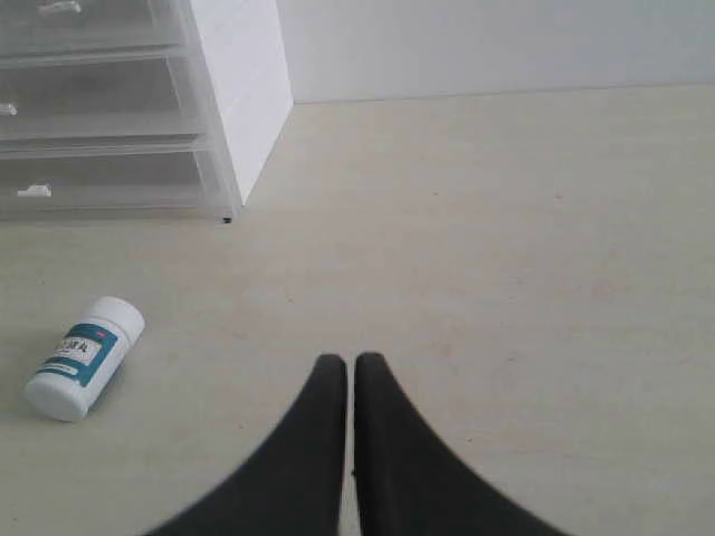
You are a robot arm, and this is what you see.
> Does the bottle located at column 85, row 357 sit on the left-hand side of the gripper in this picture?
yes
> Robot, how far forward along the gripper's pointing direction is the bottle located at column 85, row 357 from your fingertips? Use cm.
approximately 18.7 centimeters
